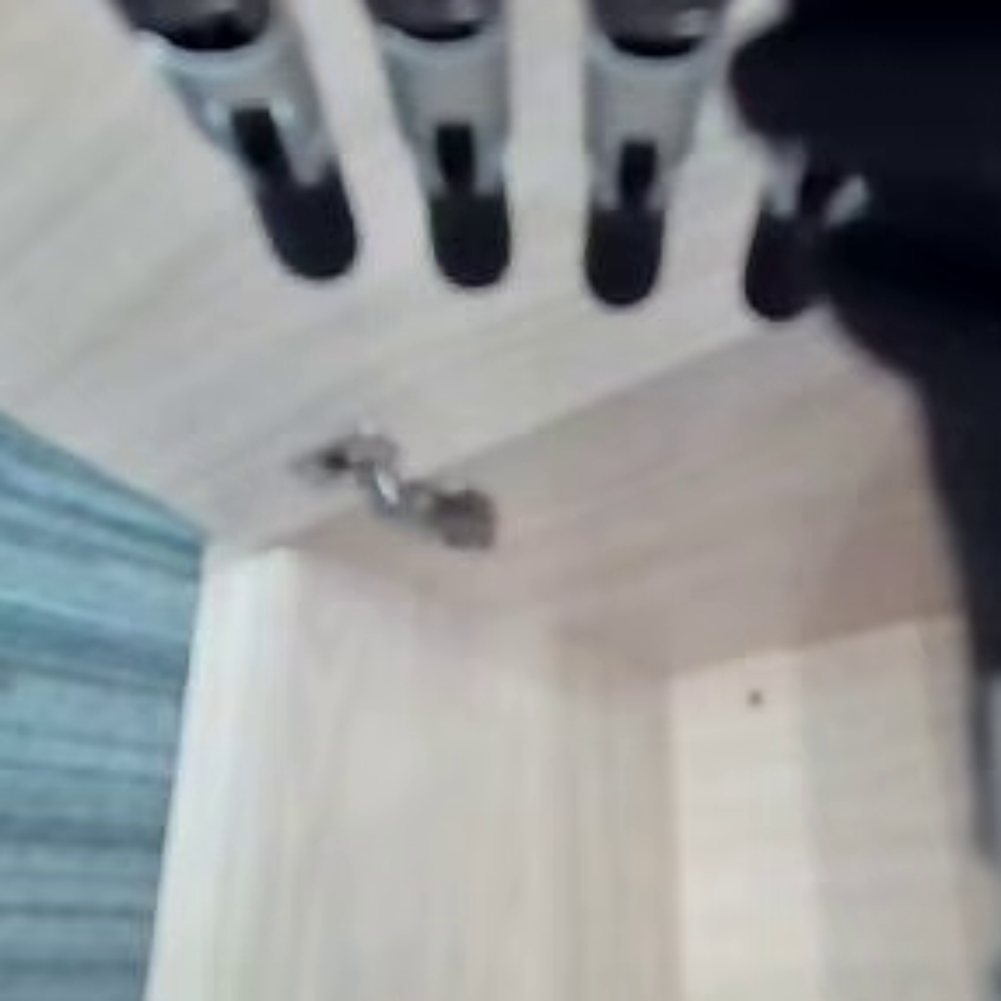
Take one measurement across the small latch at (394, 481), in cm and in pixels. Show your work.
Real size ≈ 9.5 cm
Endpoints: (323, 446), (495, 532)
Apparent size = sqrt((495 - 323)^2 + (532 - 446)^2) = 192 px
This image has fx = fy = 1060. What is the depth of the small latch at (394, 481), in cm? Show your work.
Depth = focal length * real size / apparent size = 1060 * 9.5 / 192 = 52.4 cm
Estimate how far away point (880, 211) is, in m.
0.063
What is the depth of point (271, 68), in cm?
10.5
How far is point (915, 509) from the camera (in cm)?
51.1
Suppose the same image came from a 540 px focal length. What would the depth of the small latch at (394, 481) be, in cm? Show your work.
Depth = focal length * real size / apparent size = 540 * 9.5 / 192 = 26.7 cm
